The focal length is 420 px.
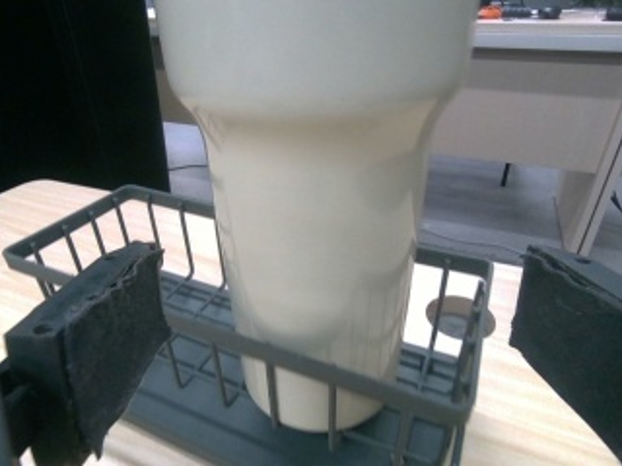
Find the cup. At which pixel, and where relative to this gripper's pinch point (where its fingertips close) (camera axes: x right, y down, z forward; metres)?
(315, 195), offset (-0.004, -0.017, 0.010)

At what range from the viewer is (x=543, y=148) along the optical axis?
1.387 meters

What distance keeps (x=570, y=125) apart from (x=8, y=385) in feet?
5.110

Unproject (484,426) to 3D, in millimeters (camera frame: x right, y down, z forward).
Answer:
(100, 112, 245)

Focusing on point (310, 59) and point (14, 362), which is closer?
point (14, 362)

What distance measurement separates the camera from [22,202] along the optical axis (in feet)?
1.630

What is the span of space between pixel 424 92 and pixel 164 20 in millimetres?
72

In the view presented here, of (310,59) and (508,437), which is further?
(508,437)

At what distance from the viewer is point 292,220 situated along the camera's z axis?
0.127 m

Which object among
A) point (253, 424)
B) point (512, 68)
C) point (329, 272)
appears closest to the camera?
point (329, 272)

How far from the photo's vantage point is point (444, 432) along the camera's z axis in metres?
0.219

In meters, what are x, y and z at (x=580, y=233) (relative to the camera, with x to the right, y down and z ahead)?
(0.921, 0.004, 1.466)

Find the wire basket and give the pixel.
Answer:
(208, 336)

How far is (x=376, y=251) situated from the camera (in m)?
0.138

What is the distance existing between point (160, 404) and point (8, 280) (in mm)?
228

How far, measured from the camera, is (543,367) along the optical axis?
8.8 cm

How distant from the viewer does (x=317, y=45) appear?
3.79 inches

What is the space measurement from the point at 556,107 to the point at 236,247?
4.752 feet

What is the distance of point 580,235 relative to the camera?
1.469 m
